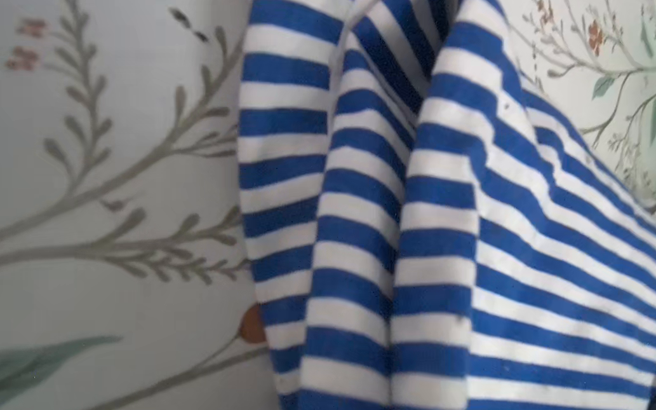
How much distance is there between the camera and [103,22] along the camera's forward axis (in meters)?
0.086

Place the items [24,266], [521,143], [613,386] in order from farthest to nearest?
[613,386], [521,143], [24,266]

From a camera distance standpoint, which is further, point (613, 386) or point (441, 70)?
point (613, 386)

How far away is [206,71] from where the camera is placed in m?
0.094

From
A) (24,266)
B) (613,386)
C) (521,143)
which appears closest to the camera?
(24,266)

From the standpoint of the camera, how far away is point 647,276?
163 millimetres

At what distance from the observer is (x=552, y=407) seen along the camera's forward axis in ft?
0.410

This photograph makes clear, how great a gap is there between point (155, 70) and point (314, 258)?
1.80 inches

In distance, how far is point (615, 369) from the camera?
143 millimetres

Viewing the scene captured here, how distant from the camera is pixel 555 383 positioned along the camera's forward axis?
4.99 inches

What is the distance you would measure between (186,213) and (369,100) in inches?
1.68

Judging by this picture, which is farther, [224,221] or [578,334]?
[578,334]

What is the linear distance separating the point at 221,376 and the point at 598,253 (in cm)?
13.3

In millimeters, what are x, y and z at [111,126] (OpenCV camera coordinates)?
(-38, -13, 84)

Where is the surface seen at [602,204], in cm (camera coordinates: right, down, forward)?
(10.4, 0.0, 14.7)

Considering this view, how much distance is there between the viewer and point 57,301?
78 millimetres

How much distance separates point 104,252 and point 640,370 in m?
0.188

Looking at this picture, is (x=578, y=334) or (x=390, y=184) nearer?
(x=390, y=184)

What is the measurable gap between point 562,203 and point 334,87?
87 mm

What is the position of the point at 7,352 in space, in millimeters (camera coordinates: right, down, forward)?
(-49, 22, 74)

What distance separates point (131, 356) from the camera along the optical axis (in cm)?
8.2

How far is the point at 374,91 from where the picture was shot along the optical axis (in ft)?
0.304
